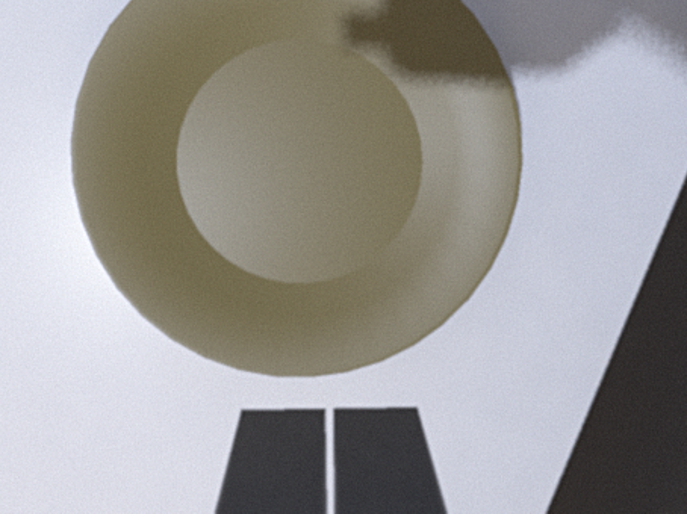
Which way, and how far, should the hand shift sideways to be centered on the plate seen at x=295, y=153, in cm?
1.7 cm left
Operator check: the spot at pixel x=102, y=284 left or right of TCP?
Left
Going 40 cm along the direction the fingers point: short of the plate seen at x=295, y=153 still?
Nope
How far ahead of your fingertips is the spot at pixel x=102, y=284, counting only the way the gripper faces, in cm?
~25.4 cm
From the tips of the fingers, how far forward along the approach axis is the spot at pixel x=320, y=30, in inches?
~10.0 in
